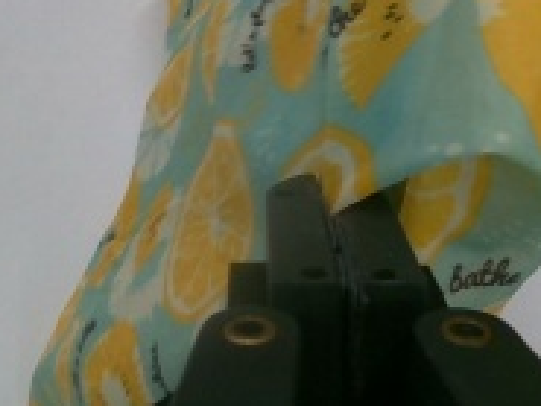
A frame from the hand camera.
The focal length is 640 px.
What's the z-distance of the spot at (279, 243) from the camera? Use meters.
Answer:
Approx. 0.090 meters
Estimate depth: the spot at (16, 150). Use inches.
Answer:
Approx. 12.9 inches
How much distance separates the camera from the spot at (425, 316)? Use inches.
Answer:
Approx. 2.9 inches
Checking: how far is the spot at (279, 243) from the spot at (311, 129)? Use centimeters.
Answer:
Approx. 4.0 centimeters
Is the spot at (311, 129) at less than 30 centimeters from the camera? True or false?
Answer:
True
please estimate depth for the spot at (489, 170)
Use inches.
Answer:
Approx. 3.8 inches
